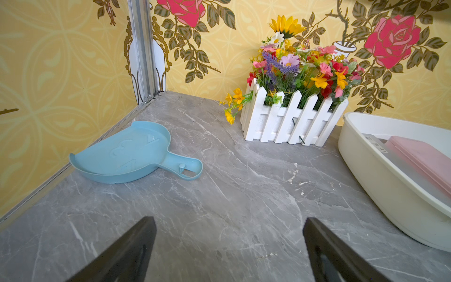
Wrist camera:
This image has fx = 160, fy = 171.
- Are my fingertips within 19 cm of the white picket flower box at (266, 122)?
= no
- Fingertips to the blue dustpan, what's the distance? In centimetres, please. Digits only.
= 24.7
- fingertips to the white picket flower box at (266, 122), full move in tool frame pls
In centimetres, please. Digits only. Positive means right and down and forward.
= (8.7, 4.0, 25.4)
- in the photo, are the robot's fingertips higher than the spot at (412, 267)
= yes
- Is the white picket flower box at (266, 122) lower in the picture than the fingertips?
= no
